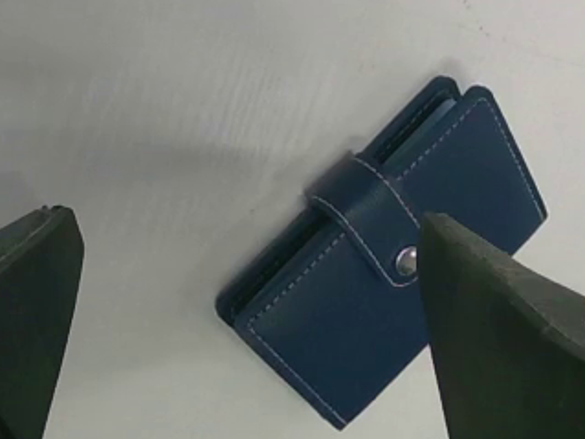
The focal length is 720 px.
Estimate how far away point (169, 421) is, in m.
0.224
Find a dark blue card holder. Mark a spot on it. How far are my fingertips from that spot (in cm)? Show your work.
Where the fingertips would meet: at (234, 221), depth ≈ 15.0 cm
Dark blue card holder: at (325, 305), depth ≈ 21.4 cm
Forward = object depth - fingertip depth = 21.4 - 15.0 = 6.4 cm
Right of the fingertips ≈ 2.5 cm
Down from the fingertips ≈ 3.2 cm
Straight-line distance = √(forward² + right² + down²) = √(6.4² + 2.5² + 3.2²) = 7.6 cm
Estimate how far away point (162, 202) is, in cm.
19.5
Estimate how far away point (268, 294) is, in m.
0.205
